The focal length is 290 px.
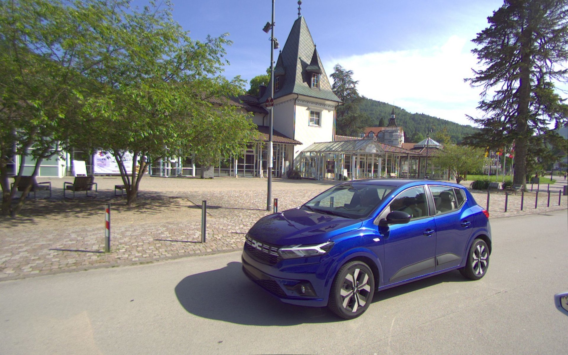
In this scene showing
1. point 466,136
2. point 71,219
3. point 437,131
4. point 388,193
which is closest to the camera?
point 388,193

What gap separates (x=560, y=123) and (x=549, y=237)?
21.2 m

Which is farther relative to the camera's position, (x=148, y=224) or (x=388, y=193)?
(x=148, y=224)

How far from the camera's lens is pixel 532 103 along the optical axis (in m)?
26.0

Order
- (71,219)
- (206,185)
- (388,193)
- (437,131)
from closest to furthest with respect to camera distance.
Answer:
(388,193) → (71,219) → (206,185) → (437,131)

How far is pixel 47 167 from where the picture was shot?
17.6m

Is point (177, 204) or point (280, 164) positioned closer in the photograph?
point (177, 204)

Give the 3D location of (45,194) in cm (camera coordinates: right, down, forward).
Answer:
(-874, 52, 1056)

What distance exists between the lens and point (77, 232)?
6274 mm

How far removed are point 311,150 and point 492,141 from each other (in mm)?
15612

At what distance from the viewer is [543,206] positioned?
15.2 meters

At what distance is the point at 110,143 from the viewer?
30.0ft

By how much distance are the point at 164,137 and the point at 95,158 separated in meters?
14.5

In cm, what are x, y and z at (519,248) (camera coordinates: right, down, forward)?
(516, 146, 646)

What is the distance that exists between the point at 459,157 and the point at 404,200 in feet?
112

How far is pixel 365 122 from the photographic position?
57.0 m

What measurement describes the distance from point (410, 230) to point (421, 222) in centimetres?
29

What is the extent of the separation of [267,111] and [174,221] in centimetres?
464

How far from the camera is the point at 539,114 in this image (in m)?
25.0

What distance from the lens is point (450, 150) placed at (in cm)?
3384

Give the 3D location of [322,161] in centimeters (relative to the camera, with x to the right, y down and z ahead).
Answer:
(391, -184, 3125)

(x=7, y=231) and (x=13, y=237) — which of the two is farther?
(x=7, y=231)

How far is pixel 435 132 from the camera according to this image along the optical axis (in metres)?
55.4
